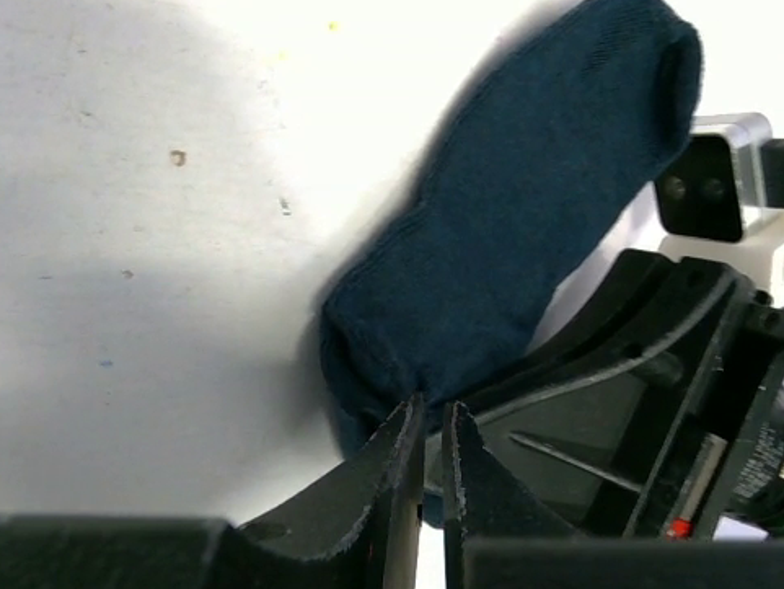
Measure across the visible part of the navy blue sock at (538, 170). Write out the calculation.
Real size ≈ 16.3 cm
Opposite edges: (339, 426), (666, 6)
Size in the image = sqrt((666 - 339)^2 + (426 - 6)^2) = 532 px
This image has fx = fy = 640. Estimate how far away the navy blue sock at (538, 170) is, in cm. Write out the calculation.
Distance = focal length * real size / size in the image = 640 * 16.3 / 532 = 19.6 cm
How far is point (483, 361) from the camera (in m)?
0.202
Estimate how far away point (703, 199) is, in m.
0.238
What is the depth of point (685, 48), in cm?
20.5
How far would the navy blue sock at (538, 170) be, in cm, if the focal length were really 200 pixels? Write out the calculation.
Distance = focal length * real size / size in the image = 200 * 16.3 / 532 = 6.1 cm
